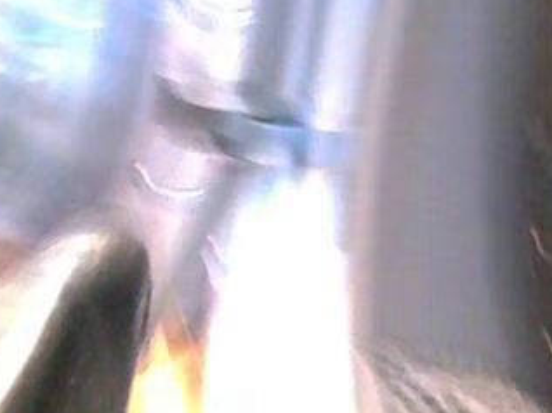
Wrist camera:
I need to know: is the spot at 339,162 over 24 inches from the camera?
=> No
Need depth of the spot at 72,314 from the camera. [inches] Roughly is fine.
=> About 3 inches
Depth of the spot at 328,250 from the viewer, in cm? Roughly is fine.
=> About 26 centimetres
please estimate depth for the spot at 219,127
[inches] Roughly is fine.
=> About 11 inches
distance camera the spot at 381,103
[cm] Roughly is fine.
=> About 26 centimetres
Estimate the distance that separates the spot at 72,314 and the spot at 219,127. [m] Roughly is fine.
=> About 0.21 metres
